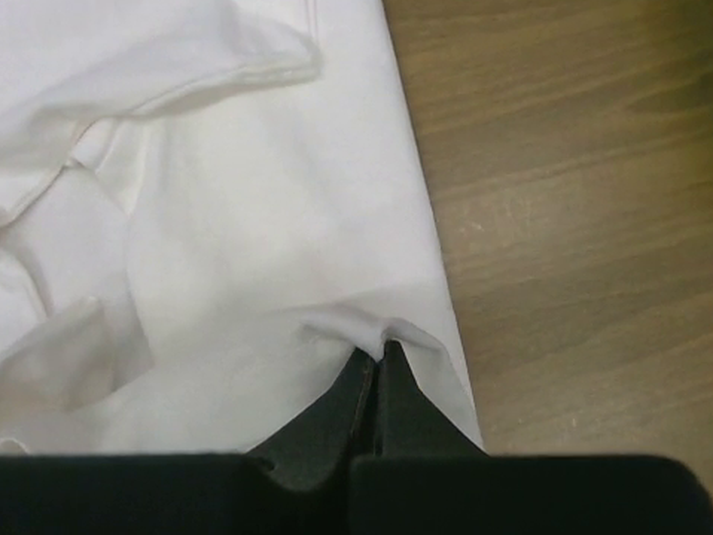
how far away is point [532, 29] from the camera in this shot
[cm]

Maybe 22.4 cm.

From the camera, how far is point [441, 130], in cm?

Approximately 22.4 cm.

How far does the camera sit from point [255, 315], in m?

Estimated at 0.214 m.

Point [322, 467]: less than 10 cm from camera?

yes

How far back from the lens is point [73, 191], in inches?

Depth: 8.7 in.

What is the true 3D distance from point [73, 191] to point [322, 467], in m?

approx 0.183 m

